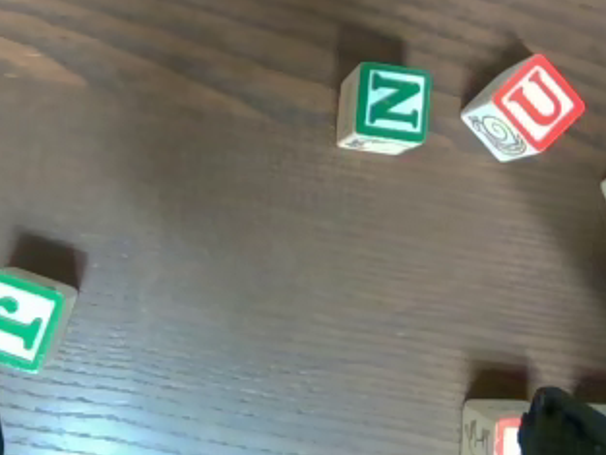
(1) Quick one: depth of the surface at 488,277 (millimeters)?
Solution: 283 millimeters
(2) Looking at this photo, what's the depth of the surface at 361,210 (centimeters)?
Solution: 27.3 centimeters
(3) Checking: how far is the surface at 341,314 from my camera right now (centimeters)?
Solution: 27.0 centimeters
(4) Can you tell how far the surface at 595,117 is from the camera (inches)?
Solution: 11.6 inches
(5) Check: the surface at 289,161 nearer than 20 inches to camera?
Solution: Yes
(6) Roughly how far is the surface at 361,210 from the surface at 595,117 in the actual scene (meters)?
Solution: 0.119 meters
